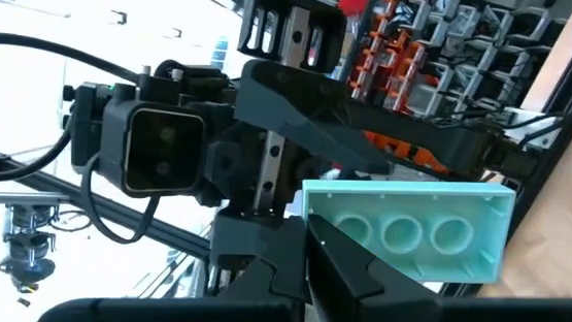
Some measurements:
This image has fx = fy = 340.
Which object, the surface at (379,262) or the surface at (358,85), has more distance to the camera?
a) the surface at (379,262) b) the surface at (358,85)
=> b
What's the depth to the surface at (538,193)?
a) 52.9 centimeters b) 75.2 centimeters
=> a
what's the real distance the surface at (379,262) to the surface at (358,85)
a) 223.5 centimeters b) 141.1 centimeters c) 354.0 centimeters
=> a
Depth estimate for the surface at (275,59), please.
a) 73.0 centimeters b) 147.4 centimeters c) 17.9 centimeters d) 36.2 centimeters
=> c
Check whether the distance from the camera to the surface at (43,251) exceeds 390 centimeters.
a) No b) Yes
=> a
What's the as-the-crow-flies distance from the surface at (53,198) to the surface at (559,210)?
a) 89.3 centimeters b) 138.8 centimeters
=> a
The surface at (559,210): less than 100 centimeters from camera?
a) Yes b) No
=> a
